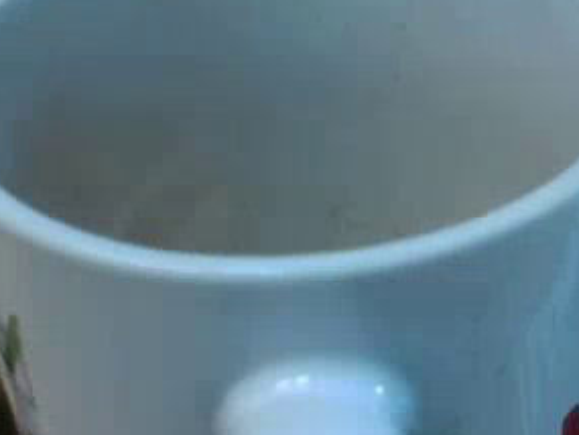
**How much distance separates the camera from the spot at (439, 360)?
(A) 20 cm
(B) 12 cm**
(B) 12 cm

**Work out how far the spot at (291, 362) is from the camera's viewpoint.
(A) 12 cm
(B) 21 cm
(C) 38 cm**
(A) 12 cm

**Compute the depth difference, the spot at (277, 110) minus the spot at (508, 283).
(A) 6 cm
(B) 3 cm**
(A) 6 cm

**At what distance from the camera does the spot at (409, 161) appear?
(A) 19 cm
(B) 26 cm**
(A) 19 cm

